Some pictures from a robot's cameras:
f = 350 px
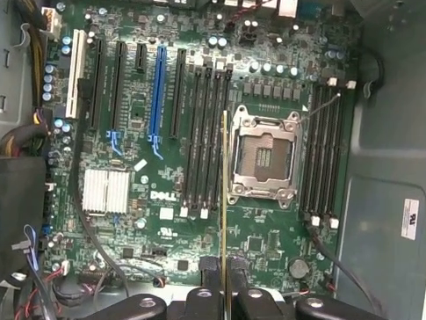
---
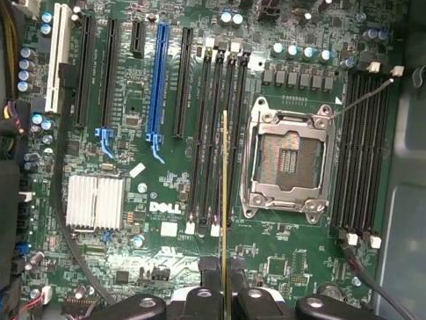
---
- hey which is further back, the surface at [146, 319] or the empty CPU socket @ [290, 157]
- The empty CPU socket @ [290, 157] is farther.
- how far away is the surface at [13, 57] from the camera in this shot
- Roughly 27.1 centimetres.
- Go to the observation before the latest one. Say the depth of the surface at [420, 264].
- Its depth is about 25.4 centimetres.
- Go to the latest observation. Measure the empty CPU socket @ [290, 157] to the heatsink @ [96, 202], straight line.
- About 16.8 centimetres, straight-line.
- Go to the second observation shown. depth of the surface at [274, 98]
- The surface at [274, 98] sits about 29.7 centimetres away.
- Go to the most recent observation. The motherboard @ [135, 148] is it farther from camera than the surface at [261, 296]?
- Yes
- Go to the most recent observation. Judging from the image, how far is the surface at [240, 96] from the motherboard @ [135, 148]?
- Approximately 9.8 centimetres.
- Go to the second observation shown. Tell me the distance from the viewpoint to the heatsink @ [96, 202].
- Roughly 28.5 centimetres.
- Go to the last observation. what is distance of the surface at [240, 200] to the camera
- Around 29.8 centimetres.
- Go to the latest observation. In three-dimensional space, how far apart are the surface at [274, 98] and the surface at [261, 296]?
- About 21.1 centimetres.
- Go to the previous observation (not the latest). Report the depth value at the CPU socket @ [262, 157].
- Roughly 36.5 centimetres.
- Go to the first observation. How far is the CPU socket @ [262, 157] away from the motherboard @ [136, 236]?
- Approximately 15.6 centimetres.
